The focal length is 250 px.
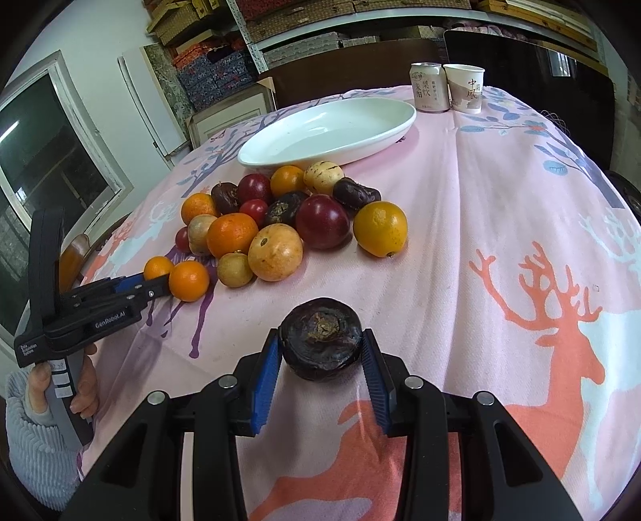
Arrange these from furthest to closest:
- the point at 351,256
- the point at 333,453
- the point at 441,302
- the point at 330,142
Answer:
the point at 330,142 → the point at 351,256 → the point at 441,302 → the point at 333,453

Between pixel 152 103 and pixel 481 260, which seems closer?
pixel 481 260

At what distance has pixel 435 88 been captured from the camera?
0.941 ft

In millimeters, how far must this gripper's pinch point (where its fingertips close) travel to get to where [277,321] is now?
44

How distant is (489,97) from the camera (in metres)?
0.311

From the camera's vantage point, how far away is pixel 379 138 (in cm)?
21.3

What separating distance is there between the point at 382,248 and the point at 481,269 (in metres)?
0.067

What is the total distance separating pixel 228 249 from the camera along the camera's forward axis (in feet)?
0.613

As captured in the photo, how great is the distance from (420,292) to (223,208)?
8.22 inches

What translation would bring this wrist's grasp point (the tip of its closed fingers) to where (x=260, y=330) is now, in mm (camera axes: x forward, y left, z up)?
(31, 43, -2)

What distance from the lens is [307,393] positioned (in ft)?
0.401

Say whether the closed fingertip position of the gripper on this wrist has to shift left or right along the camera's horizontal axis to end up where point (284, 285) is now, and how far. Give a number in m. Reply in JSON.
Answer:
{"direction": "left", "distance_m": 0.029}

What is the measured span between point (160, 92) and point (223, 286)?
1.658m

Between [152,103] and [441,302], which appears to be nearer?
[441,302]

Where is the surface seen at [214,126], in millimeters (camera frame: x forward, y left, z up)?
(1178, 642, 876)

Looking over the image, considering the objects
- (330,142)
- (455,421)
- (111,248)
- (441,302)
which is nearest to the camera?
(455,421)

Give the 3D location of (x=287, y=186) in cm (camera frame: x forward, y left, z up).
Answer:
(22.3, 3.3, 8.2)

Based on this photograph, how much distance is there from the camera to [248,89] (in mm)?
997

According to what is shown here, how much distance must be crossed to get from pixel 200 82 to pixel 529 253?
70.10 inches

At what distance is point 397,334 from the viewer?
0.419 feet

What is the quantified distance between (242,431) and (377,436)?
0.225 feet

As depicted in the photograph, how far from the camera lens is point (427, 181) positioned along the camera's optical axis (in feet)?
0.673

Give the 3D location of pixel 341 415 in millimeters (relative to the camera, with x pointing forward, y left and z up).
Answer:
(109, -10, -72)

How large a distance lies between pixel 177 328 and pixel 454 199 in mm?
260

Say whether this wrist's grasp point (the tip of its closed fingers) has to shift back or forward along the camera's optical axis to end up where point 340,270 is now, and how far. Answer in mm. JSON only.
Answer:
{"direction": "forward", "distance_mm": 43}

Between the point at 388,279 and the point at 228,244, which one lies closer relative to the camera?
the point at 388,279

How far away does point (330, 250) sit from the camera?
0.187 meters
